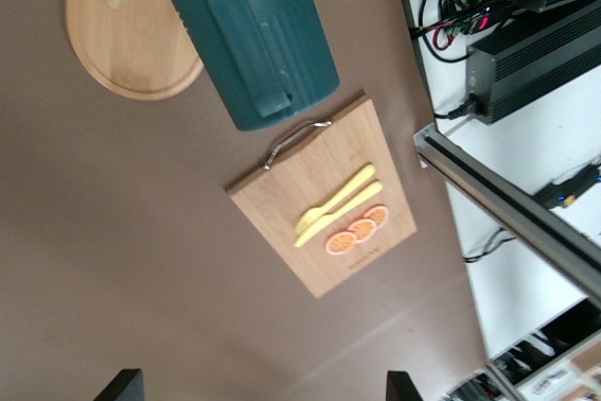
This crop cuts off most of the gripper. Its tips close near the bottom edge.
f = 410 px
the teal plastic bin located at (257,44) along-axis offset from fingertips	6.3 cm
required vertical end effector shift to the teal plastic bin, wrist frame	up by 15.9 cm
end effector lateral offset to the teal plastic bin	left by 0.7 cm
